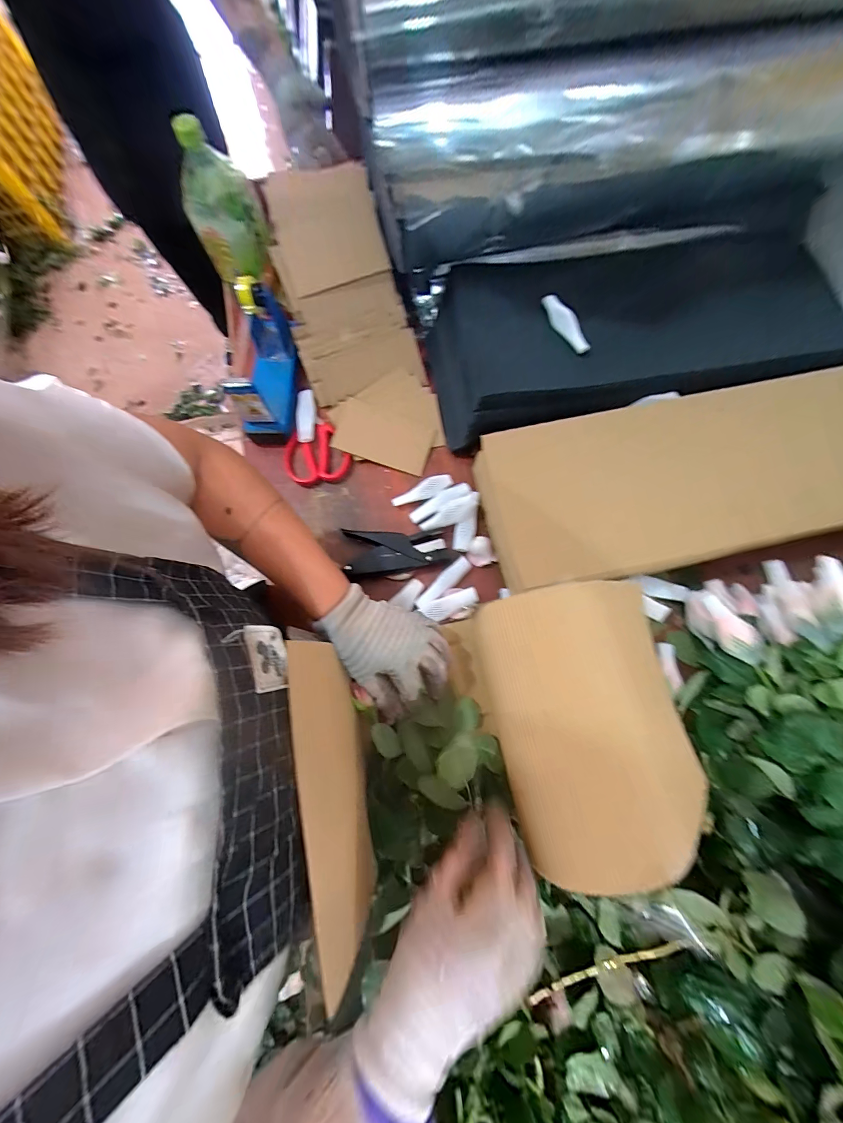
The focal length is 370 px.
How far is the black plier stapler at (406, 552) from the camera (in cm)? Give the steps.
Endpoints: (352, 555), (459, 555)
Physical size ~ 14.6 cm
Size in the image = 459 - 352 = 107 px
Depth = focal length * physical size / size in the image = 370 * 14.6 / 107 = 50.5 cm
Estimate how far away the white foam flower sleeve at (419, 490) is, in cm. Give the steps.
Endpoints: (393, 506), (450, 475)
Physical size ~ 9.4 cm
Size in the image = sqrt((450 - 393)**2 + (506 - 475)**2) = 65 px
Depth = focal length * physical size / size in the image = 370 * 9.4 / 65 = 53.5 cm
